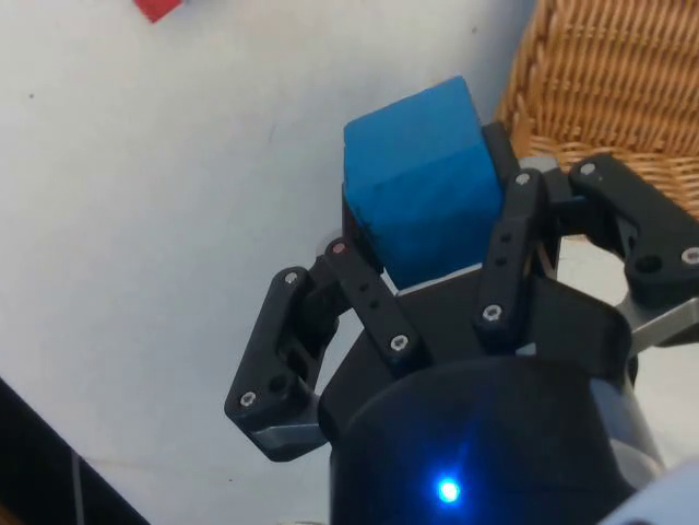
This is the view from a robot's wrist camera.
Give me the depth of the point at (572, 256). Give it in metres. 0.446 metres
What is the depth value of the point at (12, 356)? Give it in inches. 21.3 inches
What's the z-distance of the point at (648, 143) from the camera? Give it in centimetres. 37.0 centimetres
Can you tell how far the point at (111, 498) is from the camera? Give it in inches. 27.1 inches
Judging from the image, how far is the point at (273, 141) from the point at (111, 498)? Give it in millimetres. 467 millimetres
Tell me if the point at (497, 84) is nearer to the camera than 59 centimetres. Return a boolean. True
